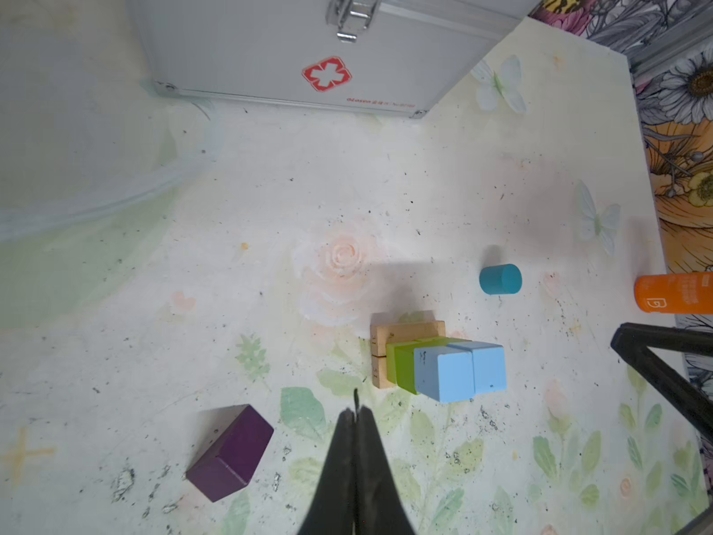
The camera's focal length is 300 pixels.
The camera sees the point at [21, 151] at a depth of 19.9 centimetres.
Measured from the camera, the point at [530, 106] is 40.6 centimetres away.
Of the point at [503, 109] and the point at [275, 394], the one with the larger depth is the point at [503, 109].
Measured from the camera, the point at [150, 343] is 21.7 centimetres away.
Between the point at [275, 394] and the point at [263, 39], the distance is 24.3 centimetres.
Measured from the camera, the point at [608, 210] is 45.1 centimetres away.
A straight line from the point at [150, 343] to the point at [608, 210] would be 59.3 centimetres long.
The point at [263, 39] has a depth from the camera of 19.6 centimetres.
